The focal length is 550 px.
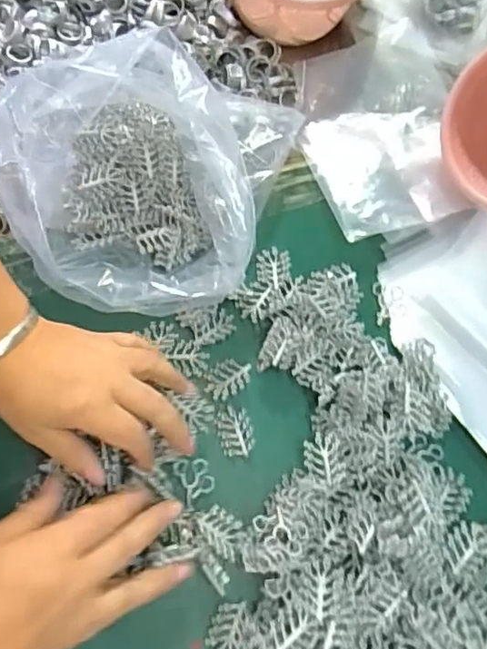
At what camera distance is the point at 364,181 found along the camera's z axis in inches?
19.11

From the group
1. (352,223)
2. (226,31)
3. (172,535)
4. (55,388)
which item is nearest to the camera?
(55,388)

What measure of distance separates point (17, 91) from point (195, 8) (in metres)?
0.257

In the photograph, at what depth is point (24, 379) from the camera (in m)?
0.332

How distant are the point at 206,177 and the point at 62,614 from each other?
1.009 feet

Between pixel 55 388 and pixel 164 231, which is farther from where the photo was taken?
pixel 164 231

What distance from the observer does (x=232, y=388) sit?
0.436 m

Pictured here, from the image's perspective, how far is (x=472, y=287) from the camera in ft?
1.447

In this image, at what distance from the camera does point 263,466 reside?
17.04 inches

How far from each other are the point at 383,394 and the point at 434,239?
15.5 cm

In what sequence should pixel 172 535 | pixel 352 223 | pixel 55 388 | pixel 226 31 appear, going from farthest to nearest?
1. pixel 226 31
2. pixel 352 223
3. pixel 172 535
4. pixel 55 388

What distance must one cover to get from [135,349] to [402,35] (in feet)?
1.299

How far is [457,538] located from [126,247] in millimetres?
319

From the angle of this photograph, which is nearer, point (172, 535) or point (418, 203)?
point (172, 535)

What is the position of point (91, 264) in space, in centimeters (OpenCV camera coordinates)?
(-11.5, -4.6, 40.5)

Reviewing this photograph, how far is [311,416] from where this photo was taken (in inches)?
17.28

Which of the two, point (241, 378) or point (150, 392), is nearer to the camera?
point (150, 392)

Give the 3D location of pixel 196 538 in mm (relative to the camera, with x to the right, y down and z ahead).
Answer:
(-35, 145, 404)

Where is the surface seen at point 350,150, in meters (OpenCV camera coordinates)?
(0.096, -0.161, 0.500)

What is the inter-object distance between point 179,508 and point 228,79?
373mm

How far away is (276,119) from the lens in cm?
49.8

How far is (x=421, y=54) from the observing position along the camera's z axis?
520 mm

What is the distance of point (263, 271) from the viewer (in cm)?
46.6
